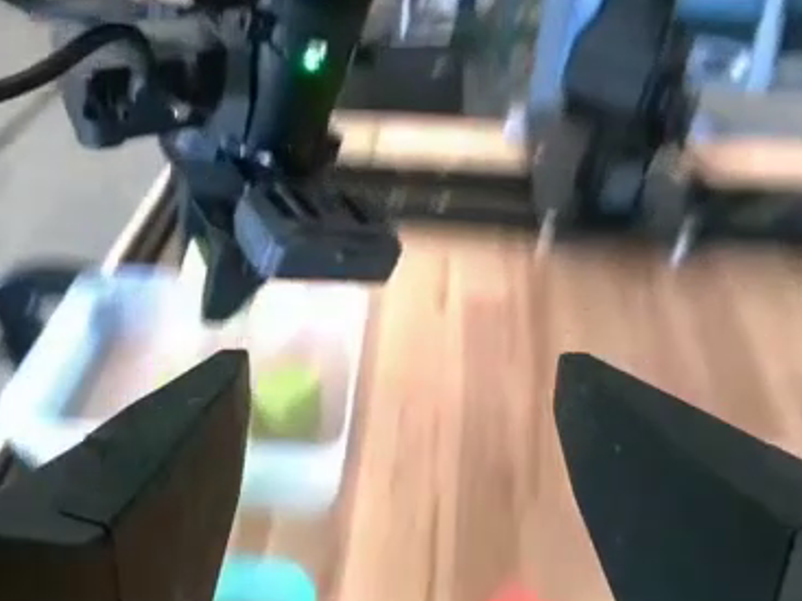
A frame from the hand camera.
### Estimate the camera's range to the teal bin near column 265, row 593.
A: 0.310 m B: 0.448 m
A

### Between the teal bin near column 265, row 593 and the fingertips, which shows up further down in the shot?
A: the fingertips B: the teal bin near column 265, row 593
B

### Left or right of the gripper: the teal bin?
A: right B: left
B

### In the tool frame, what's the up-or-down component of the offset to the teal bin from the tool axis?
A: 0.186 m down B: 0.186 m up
A

